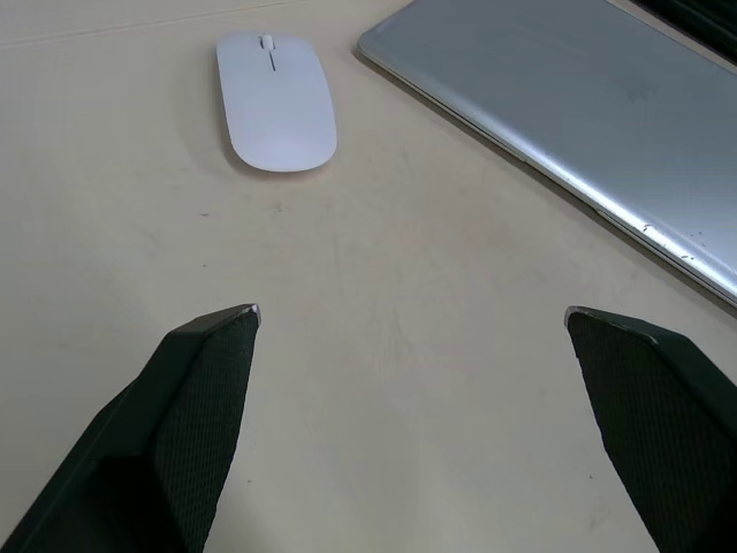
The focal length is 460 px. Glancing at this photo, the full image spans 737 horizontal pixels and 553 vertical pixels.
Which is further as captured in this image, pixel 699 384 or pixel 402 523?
pixel 402 523

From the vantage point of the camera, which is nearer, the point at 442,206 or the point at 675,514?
the point at 675,514

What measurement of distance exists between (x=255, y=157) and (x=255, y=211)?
1.05 inches

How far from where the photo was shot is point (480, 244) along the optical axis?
23.6 centimetres

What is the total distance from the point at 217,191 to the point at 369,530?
163 mm

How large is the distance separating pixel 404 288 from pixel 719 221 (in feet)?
0.639

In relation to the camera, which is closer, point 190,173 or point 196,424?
point 196,424

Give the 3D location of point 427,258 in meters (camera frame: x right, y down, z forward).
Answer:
(0.030, -0.008, 0.224)

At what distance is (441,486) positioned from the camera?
16.0 centimetres

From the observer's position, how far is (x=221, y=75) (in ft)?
0.807

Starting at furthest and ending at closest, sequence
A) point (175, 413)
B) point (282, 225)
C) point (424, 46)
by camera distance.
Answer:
point (424, 46) > point (282, 225) > point (175, 413)

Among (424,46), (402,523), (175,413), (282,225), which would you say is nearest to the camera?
(175,413)

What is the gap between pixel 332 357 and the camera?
18.5cm

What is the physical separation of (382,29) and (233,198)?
0.173 metres

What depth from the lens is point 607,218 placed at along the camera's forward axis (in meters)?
0.255

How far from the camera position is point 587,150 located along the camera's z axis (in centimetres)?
27.0

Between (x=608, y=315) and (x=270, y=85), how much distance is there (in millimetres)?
219

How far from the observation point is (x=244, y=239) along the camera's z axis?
21.1 centimetres

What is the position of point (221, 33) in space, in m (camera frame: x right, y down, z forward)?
(-0.095, -0.157, 0.296)

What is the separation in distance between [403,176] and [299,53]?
9.8cm

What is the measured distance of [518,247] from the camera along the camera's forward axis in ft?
0.785

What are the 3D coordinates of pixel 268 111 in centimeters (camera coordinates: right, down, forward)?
(-5.2, -8.6, 23.8)

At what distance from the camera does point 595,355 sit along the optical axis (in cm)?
8.9
